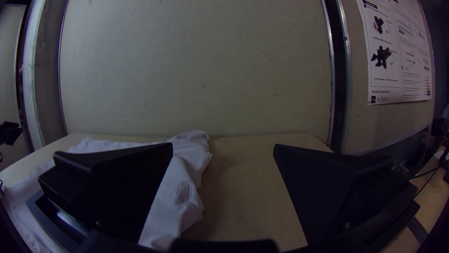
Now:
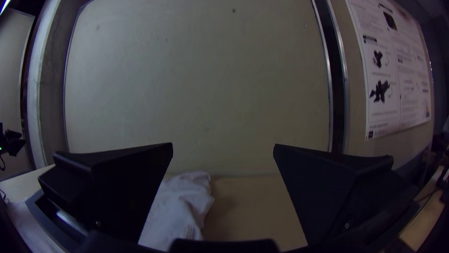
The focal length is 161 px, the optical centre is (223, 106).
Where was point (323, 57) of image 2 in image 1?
[323, 15]
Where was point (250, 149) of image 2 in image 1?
[250, 105]
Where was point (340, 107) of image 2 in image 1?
[342, 66]
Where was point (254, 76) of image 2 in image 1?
[251, 30]
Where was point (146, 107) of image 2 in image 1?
[140, 68]
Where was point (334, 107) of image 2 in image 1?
[335, 65]
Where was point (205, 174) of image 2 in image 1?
[203, 133]
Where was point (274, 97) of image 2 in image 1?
[272, 51]
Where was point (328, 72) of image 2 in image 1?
[328, 30]
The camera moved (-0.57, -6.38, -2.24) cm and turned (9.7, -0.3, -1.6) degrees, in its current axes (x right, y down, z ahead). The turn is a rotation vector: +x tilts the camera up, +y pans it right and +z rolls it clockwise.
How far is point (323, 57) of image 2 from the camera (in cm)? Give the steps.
Same point in image 1: (323, 15)
Lens distortion: too large to triangulate
Depth ≈ 54.4 cm
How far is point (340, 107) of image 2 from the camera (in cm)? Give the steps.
Same point in image 1: (342, 66)
Lens distortion: too large to triangulate
Depth ≈ 53.2 cm
